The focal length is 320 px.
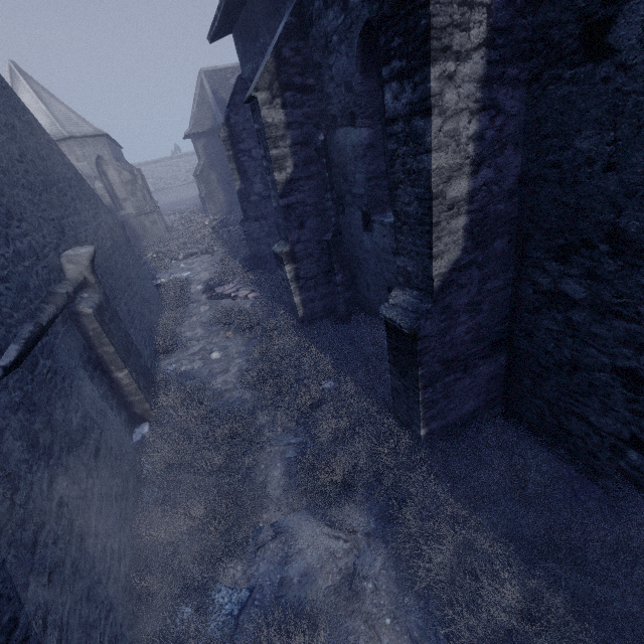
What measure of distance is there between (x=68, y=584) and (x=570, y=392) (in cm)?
507

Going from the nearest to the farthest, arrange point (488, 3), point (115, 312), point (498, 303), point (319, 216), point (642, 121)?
point (642, 121) → point (488, 3) → point (498, 303) → point (115, 312) → point (319, 216)

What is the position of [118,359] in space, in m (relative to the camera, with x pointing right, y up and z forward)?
(-3.49, -0.65, 5.51)

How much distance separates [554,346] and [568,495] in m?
1.54

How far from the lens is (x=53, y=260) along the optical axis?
16.9 feet

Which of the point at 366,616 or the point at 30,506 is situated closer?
the point at 30,506

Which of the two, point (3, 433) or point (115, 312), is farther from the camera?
point (115, 312)

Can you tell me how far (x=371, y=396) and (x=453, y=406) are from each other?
60.6 inches

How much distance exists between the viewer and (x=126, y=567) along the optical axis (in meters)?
3.52

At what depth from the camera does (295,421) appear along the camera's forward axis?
18.0ft

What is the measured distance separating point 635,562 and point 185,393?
644 cm

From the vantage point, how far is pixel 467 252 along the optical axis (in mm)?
3285

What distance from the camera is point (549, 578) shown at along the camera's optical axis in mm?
2885

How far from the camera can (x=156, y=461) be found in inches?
193

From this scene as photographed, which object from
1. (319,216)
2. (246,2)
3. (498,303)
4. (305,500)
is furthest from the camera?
(246,2)

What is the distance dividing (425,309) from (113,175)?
26.9 metres

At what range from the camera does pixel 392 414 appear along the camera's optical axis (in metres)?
4.96

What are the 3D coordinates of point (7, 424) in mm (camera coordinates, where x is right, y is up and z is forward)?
(-2642, -858, 2705)

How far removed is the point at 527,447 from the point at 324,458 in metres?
2.57

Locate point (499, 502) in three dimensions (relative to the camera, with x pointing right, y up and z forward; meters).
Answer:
(1.89, -1.92, 3.42)

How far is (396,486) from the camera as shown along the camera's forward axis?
3.83m

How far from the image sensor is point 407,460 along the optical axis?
13.1 ft
